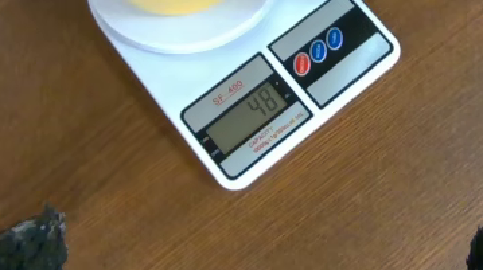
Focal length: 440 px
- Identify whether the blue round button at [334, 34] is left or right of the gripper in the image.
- Right.
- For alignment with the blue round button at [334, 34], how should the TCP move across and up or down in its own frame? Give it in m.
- Right: 0.041 meters, down: 0.025 meters.
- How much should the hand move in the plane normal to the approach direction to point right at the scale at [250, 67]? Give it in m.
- Left: 0.015 meters, down: 0.043 meters.
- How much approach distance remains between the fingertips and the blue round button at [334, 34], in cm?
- 21.4 centimeters.
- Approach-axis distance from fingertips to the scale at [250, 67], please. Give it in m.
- 0.196 meters.
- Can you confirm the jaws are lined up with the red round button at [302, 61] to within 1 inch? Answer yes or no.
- No.
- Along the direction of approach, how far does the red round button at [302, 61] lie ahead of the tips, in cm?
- 20.1 centimeters.
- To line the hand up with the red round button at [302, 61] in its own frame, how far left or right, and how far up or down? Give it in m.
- Right: 0.019 meters, down: 0.040 meters.
